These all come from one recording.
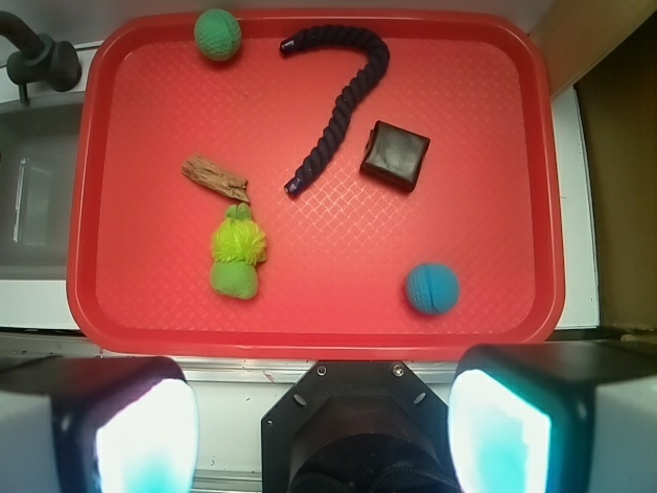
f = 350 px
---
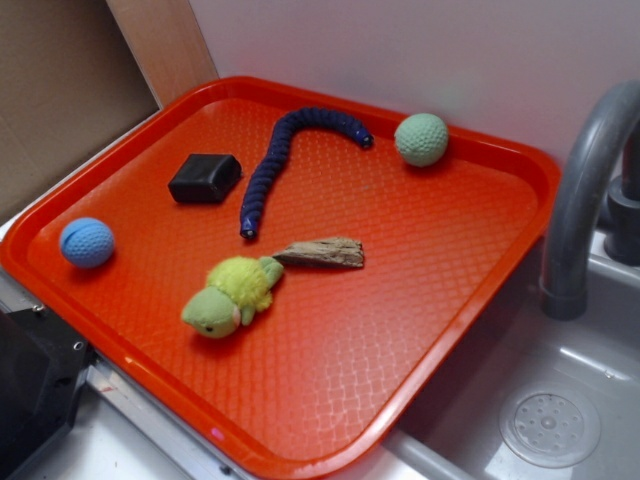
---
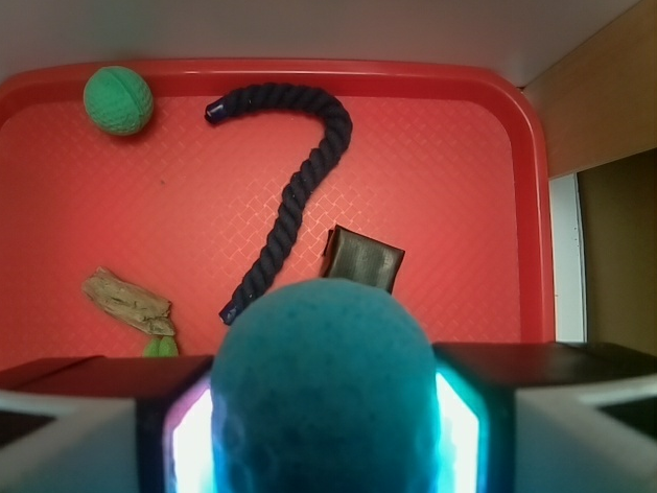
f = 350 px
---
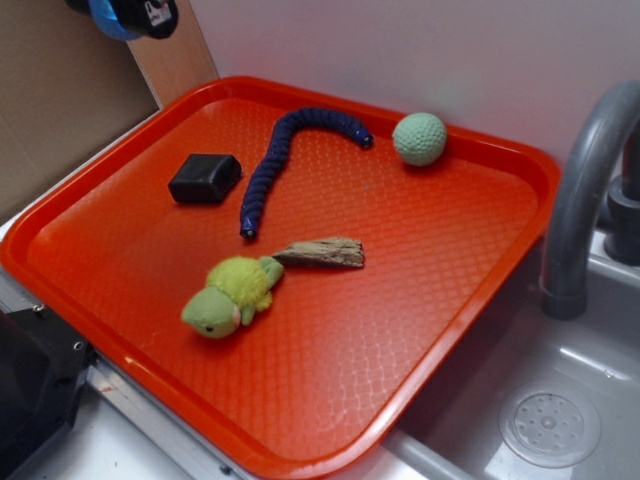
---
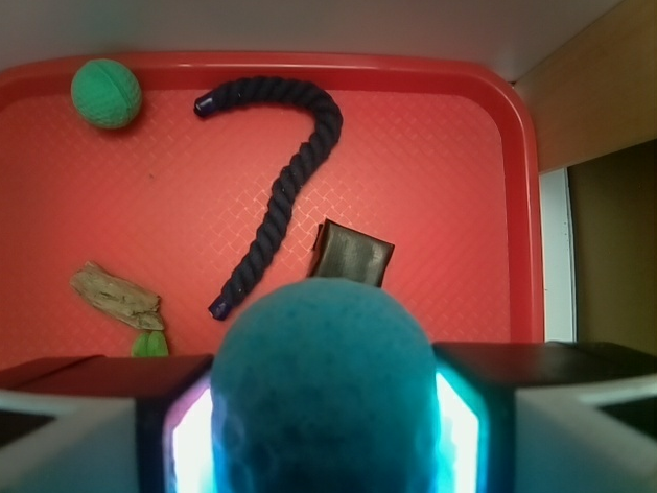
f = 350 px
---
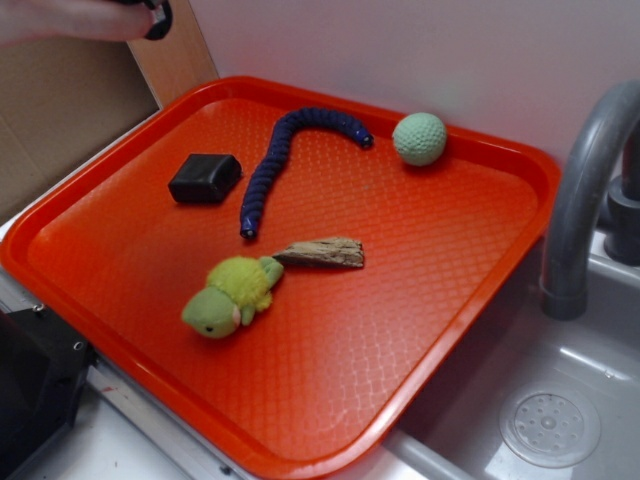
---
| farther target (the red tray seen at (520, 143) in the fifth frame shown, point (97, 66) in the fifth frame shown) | the red tray seen at (520, 143) in the fifth frame shown |
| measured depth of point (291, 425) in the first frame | 24.5 centimetres |
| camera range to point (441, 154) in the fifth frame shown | 24.3 centimetres |
